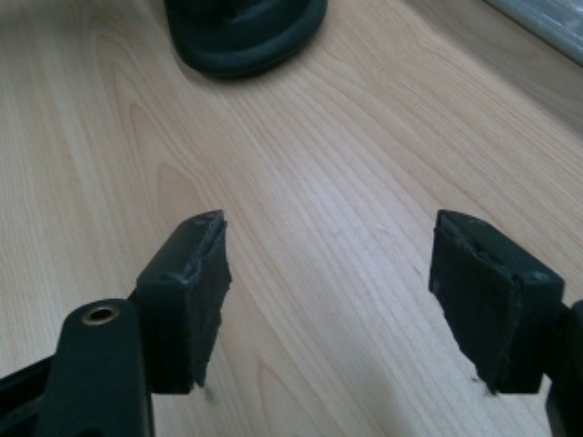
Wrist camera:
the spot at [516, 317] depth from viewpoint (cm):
6.9
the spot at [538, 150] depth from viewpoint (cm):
20.1
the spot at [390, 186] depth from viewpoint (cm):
20.2
